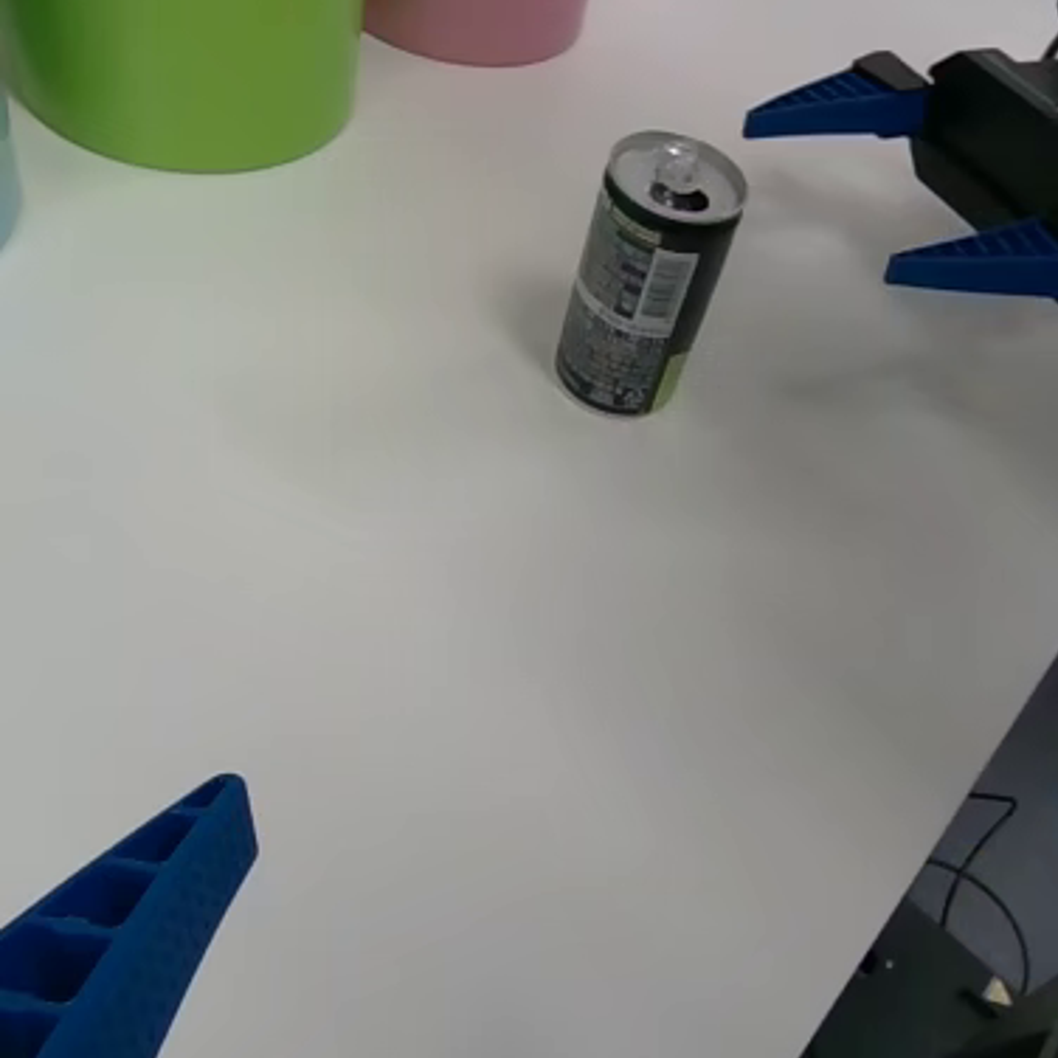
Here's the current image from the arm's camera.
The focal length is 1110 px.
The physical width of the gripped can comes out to 49 mm.
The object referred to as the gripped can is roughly 110 mm long.
